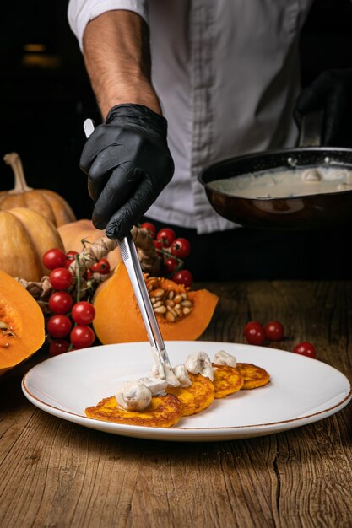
how far between the pumpkin slice at (130, 318) and the pumpkin fritter at (144, 417)
[feet] Just the number.

0.9

Depth to pixel (26, 338), please. [feet] Just the number.

3.8

Depth estimate for the black glove at (126, 166), please. [feet] Just the number.

3.7

How much distance lies between the black glove at (126, 166) and the metal tongs at (142, 293), point to point? [feet] Just the number.

0.4

From the camera, how far is the pumpkin slice at (130, 318)? [feet] Just the number.

4.2

